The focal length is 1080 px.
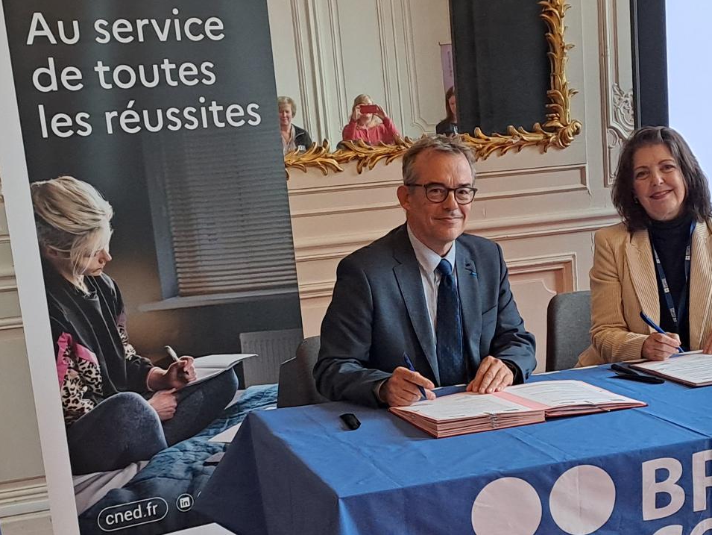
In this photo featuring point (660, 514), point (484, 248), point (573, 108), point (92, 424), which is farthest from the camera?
point (573, 108)

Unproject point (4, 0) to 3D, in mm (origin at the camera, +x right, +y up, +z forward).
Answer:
(-917, 694, 3008)

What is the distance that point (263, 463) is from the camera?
7.06 feet

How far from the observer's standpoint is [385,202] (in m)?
3.90

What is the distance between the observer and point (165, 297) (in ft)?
10.5

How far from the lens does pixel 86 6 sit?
308 centimetres

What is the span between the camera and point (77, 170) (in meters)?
3.09

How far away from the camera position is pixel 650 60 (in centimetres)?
338

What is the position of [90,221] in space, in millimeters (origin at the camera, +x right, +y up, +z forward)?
(-736, 123, 3115)

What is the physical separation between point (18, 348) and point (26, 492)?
50 cm

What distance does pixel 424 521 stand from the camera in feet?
5.63

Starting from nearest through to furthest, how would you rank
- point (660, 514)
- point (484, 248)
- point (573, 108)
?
point (660, 514)
point (484, 248)
point (573, 108)

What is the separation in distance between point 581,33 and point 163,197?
1.79m

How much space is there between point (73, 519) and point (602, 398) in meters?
1.72

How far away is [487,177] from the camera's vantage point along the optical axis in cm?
401

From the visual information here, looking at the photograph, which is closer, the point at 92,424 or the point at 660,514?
the point at 660,514

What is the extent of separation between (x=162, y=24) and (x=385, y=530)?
190 centimetres

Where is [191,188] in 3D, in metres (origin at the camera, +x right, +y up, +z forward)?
(-0.47, 0.22, 3.22)

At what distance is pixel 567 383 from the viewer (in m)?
2.28

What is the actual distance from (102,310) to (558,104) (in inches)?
73.3

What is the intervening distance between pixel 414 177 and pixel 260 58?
99 centimetres

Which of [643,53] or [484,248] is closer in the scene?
[484,248]

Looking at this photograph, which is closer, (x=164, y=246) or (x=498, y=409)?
(x=498, y=409)
